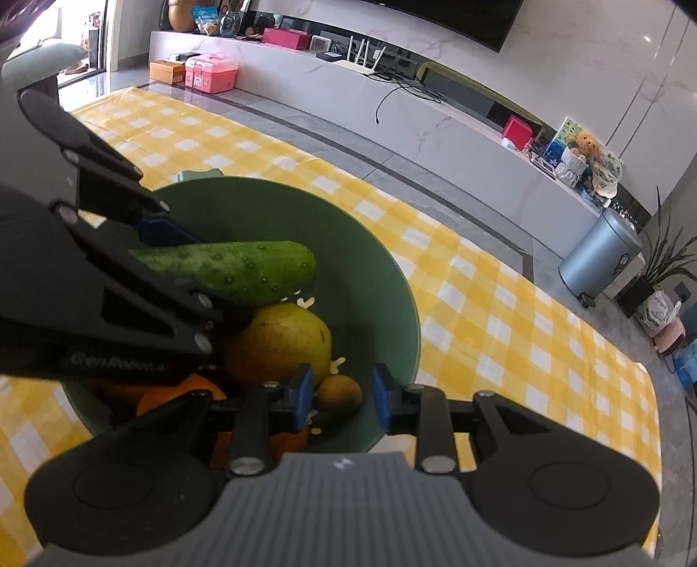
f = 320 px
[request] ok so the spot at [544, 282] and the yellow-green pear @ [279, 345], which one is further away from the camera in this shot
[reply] the spot at [544, 282]
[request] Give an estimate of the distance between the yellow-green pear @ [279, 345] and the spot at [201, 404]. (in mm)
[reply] about 84 mm
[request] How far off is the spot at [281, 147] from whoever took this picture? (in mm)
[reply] about 409 mm
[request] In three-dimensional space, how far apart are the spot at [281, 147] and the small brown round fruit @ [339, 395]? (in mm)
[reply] about 359 mm
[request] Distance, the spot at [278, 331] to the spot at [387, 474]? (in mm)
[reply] about 127 mm
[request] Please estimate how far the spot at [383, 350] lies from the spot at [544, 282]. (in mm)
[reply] about 1291 mm
